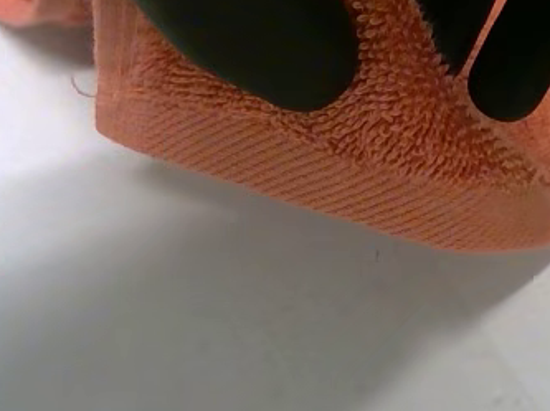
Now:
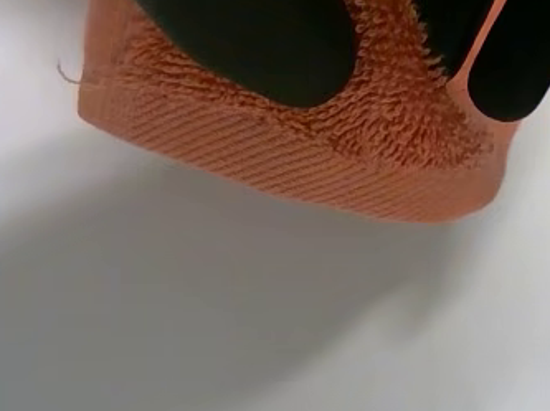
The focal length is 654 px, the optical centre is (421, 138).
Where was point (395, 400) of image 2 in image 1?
out of view
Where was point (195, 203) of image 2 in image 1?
out of view
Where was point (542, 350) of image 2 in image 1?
out of view
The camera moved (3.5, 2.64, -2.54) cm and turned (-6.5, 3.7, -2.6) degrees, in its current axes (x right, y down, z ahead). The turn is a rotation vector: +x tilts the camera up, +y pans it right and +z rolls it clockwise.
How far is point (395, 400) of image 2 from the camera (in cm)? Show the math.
Same point in image 1: out of view, so can't triangulate
Estimated depth ≈ 18.8 cm
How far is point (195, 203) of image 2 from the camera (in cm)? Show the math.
Same point in image 1: out of view, so can't triangulate
Estimated depth ≈ 17.6 cm
